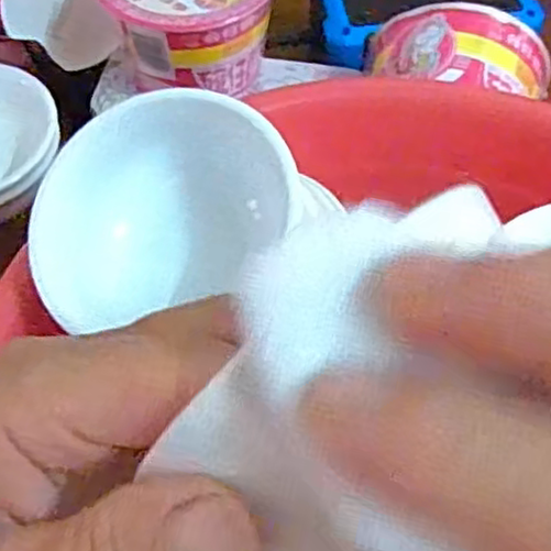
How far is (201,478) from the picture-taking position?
132 millimetres

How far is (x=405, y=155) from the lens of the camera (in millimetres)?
353

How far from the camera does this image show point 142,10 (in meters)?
0.381

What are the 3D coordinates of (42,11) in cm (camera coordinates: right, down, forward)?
(-13.8, -15.6, 43.3)

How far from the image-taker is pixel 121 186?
10.72 inches

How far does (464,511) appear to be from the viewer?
0.337 ft

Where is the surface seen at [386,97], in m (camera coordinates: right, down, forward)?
(0.051, -0.083, 0.346)

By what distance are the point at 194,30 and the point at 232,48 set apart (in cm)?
3.2

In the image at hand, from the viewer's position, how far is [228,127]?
265 millimetres

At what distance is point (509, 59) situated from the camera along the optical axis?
380mm

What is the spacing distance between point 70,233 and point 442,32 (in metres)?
0.224

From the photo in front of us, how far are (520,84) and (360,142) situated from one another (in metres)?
0.098

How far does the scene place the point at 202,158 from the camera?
0.880ft

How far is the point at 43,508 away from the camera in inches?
6.03

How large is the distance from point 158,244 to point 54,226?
0.038 m

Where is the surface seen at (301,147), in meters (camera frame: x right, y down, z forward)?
(0.012, -0.060, 0.353)
